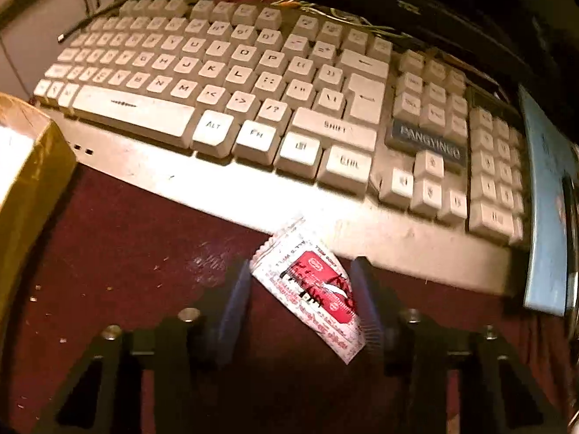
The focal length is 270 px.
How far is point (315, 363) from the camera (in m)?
0.11
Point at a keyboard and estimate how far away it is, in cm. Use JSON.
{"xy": [269, 96], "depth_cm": 14.3}
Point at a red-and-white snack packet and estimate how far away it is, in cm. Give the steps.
Location: (293, 263)
Edge pixels: (294, 314), (342, 268)
Apparent size = √((342 - 294)² + (314 - 268)²) = 66 px
Real size ≈ 3.1 cm
Depth = focal length · real size / apparent size = 270 · 3.1 / 66 = 12.7 cm
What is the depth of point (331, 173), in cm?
13.1
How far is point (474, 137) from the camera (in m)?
0.15
